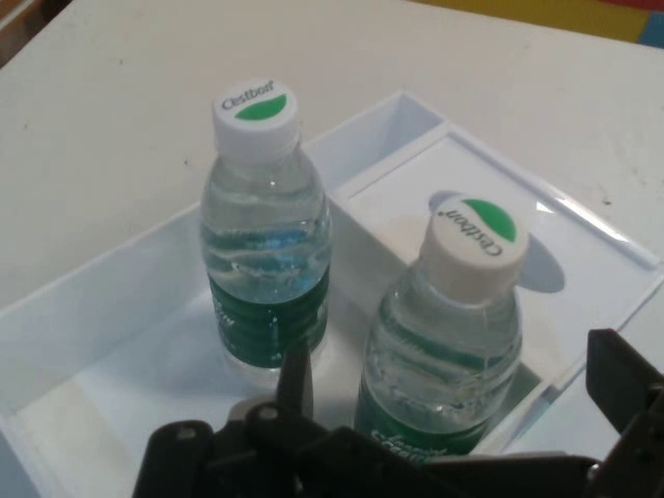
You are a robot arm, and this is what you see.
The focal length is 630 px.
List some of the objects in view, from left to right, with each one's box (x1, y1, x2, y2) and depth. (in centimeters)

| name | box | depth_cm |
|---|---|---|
| white plastic tray | [0, 94, 662, 498] | 37.3 |
| clear plastic water bottle | [200, 80, 331, 385] | 26.0 |
| clear plastic water bottle | [355, 196, 528, 463] | 22.3 |

